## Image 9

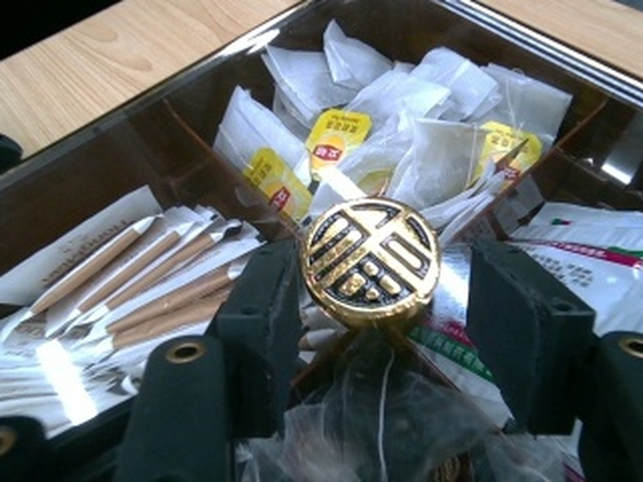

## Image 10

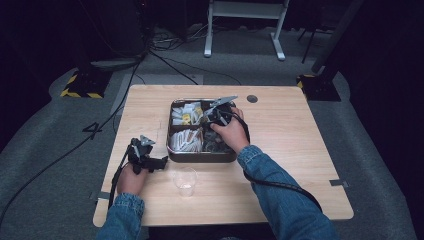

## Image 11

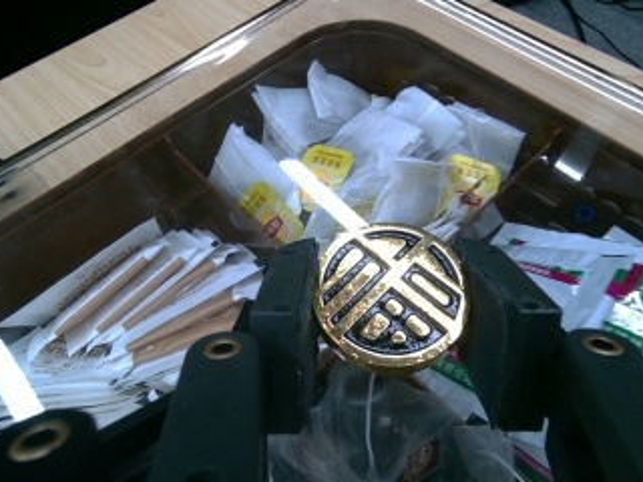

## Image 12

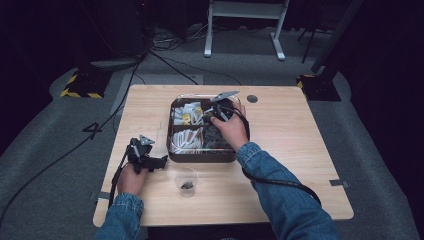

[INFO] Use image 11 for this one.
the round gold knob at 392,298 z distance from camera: 0.088 metres.
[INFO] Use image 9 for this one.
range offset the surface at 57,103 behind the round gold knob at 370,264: 0.190 metres.
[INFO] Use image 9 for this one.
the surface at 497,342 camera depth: 0.082 metres.
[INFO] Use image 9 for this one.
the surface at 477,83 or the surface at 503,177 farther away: The surface at 477,83.
